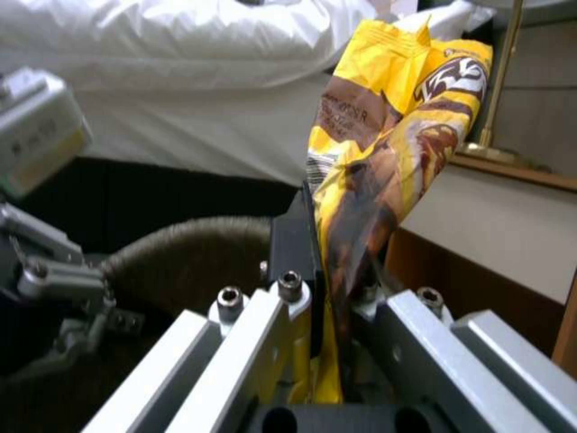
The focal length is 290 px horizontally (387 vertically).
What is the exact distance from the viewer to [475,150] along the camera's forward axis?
66.3 centimetres

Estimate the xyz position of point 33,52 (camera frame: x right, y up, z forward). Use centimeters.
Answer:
(-32.9, 16.0, 37.4)

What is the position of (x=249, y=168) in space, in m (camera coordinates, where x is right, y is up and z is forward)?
(-0.079, 0.074, 0.590)

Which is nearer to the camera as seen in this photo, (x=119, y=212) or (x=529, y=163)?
(x=119, y=212)

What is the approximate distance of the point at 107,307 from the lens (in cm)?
17.1

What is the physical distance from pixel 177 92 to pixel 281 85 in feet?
0.665

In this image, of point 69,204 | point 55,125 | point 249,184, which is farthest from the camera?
point 249,184

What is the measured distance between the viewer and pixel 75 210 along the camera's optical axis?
504 millimetres

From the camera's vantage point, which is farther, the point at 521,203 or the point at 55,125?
the point at 521,203

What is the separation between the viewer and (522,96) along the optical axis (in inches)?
31.80

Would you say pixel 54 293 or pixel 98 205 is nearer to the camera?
pixel 54 293

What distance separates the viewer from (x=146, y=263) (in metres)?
0.181

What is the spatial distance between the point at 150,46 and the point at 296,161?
1.028 feet

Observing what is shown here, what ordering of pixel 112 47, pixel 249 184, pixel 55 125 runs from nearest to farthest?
pixel 55 125, pixel 112 47, pixel 249 184

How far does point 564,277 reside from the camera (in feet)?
1.604

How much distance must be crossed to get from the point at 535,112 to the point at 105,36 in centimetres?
99.5

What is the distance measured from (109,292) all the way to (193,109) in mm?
382

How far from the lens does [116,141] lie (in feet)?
1.562

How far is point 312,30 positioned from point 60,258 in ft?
1.844

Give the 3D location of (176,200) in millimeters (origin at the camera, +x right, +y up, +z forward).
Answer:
(-223, 25, 581)

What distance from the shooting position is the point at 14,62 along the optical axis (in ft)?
1.224

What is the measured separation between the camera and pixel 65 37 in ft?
1.253

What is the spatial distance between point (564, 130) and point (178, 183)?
3.061 ft
